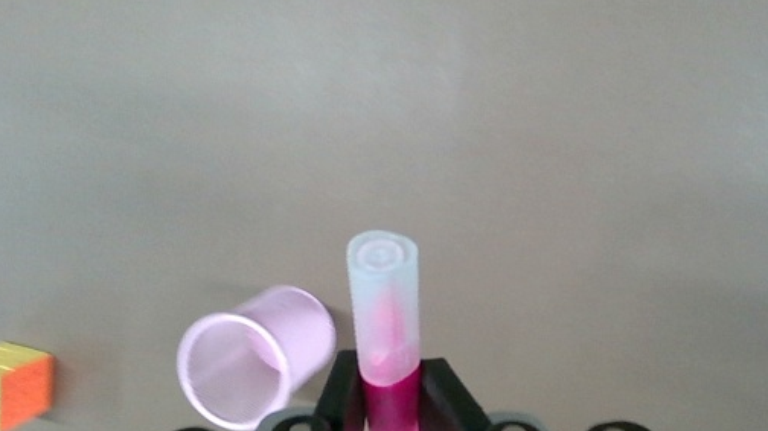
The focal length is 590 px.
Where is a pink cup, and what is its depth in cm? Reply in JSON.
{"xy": [244, 357], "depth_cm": 52.0}
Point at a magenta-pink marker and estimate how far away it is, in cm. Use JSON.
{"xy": [384, 271], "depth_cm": 12.3}
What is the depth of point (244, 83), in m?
0.520
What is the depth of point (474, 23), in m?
0.473
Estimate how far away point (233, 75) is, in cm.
52.1
